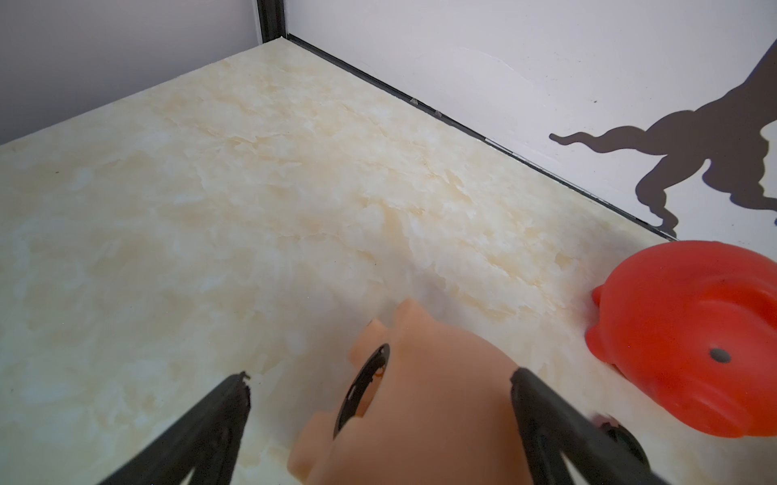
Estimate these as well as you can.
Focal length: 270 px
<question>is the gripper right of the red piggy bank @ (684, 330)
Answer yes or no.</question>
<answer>No</answer>
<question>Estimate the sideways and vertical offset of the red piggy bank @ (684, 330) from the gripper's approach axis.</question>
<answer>Right 7.1 inches, then down 1.3 inches</answer>
